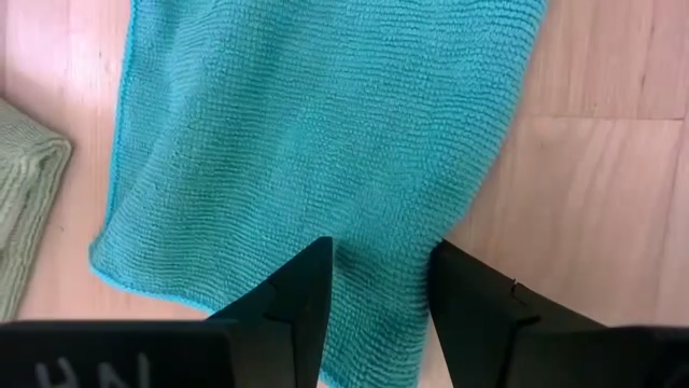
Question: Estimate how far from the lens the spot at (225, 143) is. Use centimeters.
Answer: 12.3 cm.

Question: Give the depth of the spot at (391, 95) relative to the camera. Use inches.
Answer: Roughly 4.1 in.

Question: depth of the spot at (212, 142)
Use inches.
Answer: Maybe 4.8 in.

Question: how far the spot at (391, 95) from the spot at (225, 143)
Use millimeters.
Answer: I get 60 mm.

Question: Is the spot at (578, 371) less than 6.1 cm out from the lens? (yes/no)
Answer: yes

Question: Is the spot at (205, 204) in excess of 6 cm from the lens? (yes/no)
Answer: yes

